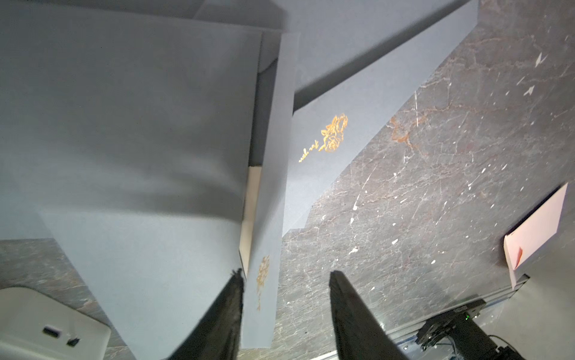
distance from camera to point (103,309)? In centimeters, please.
Roughly 12.3 centimetres.
What's farther from the viewpoint: point (230,109) or point (323,349)?
Point (323,349).
Quick one: depth of point (427,294)? In centimeters, please.
Roughly 31.9 centimetres.
Given point (408,85) and point (85,76), return the one closer to the camera.
Point (85,76).
What depth does the camera see point (194,35) at? In centimeters, please.
Roughly 7.8 centimetres.
Work out how far point (103,309) is from point (85,76). In centimeters, please.
Roughly 12.8 centimetres.
